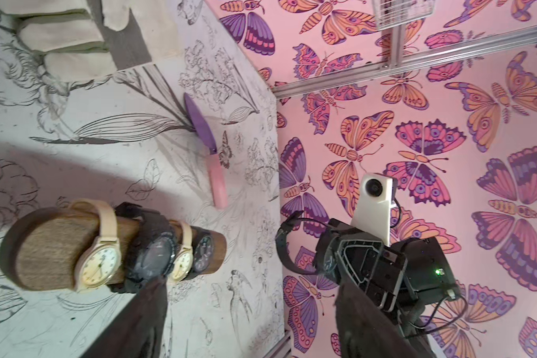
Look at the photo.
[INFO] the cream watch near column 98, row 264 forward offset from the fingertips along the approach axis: 7.7cm
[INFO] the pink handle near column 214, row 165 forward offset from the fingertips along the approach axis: 36.0cm
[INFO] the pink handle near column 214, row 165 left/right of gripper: Left
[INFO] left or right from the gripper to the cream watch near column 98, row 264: Left
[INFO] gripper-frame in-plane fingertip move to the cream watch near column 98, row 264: 11.6cm left, 7.8cm down
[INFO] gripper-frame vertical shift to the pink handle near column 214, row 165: 17.1cm down
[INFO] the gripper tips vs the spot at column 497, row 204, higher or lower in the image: Lower
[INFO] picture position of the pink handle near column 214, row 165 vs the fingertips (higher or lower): Higher
